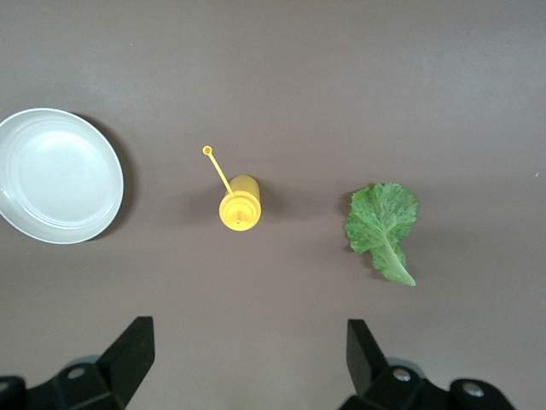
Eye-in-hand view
### Could you estimate how far the beige plate @ (57, 174) is from the camera?
A: 819 mm
B: 498 mm
B

### Tell me the distance from the viewpoint to the green lettuce leaf @ (381, 224).
A: 225 mm
B: 510 mm
C: 149 mm
D: 339 mm
B

### What's the range from the camera to point (406, 53)?
A: 2230 mm
B: 476 mm
C: 1030 mm
B

### Is point (310, 37) nearer to the point the photo was taken from than the yellow squeeze bottle @ (238, 202)?
A: Yes
B: No
B

### Measure the straight-line distance from the beige plate @ (57, 174) to the green lettuce leaf @ (381, 224).
A: 2332 mm
B: 1082 mm
C: 5025 mm
D: 502 mm
D

### If I'm looking through this camera, how far away is point (481, 160)?
A: 515 mm
B: 1099 mm
A

### How far is point (195, 310) from me, looking through this camera?
A: 279 mm
B: 562 mm
C: 69 mm
D: 139 mm
B

